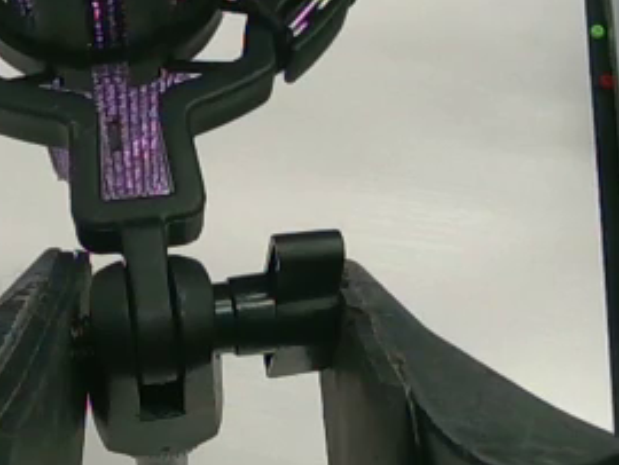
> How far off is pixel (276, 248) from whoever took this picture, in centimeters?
12.3cm
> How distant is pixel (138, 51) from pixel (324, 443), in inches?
3.4in
